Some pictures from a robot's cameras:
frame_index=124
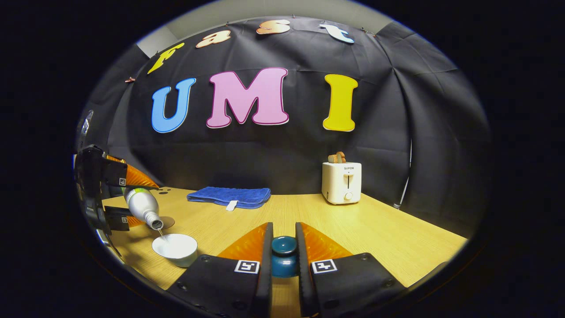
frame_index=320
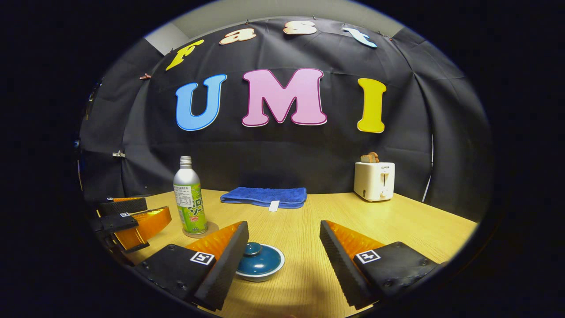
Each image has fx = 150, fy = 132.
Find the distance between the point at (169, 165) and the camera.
25.2 inches.
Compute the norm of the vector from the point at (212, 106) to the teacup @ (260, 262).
27.3 inches.
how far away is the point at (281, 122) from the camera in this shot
23.3 inches.
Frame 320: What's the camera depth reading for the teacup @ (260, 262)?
4.7 inches.
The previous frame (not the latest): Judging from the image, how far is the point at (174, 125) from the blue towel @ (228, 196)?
19.5 inches.
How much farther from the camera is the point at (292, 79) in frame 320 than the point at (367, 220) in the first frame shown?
8.4 inches.
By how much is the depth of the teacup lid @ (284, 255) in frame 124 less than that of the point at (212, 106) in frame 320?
18.5 inches.
